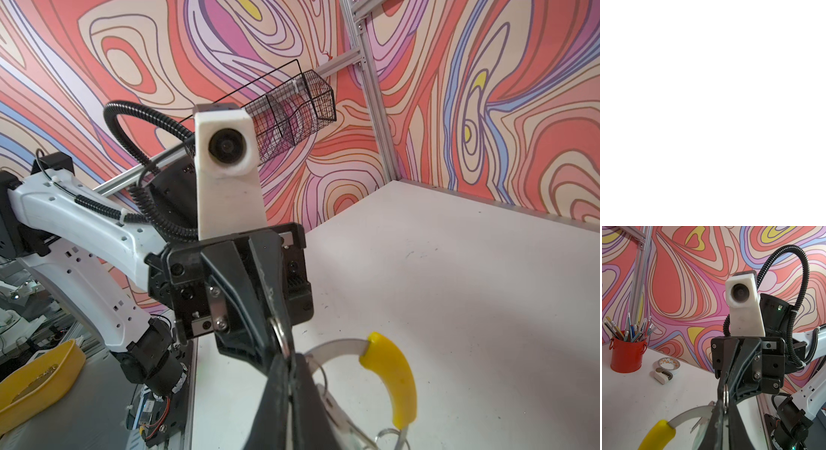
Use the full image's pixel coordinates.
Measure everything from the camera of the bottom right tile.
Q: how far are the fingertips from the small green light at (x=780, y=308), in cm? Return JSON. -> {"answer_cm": 18.5}
